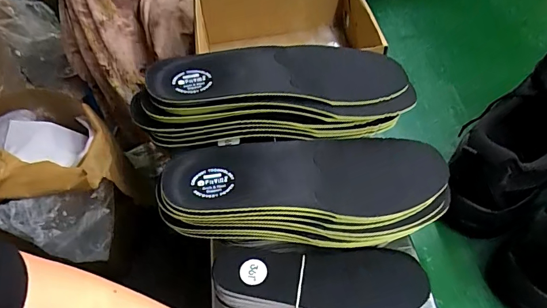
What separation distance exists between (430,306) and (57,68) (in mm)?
1207

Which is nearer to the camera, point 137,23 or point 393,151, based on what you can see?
point 393,151

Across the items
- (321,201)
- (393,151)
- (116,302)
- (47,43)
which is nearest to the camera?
(116,302)

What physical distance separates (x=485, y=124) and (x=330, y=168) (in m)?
0.229

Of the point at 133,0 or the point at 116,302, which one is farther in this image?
the point at 133,0

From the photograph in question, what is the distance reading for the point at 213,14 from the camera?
66.2cm

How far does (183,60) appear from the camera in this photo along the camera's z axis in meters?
0.453

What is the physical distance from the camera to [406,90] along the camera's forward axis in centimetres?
48.3

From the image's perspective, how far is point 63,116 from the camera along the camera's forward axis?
3.659 ft

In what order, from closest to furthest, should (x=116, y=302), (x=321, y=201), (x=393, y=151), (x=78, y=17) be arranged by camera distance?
(x=116, y=302)
(x=321, y=201)
(x=393, y=151)
(x=78, y=17)

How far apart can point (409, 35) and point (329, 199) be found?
1.681 feet

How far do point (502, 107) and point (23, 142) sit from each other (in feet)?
3.603

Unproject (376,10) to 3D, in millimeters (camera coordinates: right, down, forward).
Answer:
(198, -275, 795)

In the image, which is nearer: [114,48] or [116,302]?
[116,302]

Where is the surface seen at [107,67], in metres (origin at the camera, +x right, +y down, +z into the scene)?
(-0.407, -0.212, 1.018)

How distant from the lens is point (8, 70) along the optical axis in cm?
120.9

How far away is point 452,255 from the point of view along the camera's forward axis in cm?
49.4

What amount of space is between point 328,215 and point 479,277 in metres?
0.221

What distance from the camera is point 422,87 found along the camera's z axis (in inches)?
27.39

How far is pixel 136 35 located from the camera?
40.87 inches

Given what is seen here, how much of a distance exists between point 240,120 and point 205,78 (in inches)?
2.38

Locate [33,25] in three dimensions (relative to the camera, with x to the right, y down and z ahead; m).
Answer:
(-0.740, -0.396, 1.278)

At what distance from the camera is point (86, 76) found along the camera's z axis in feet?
3.841
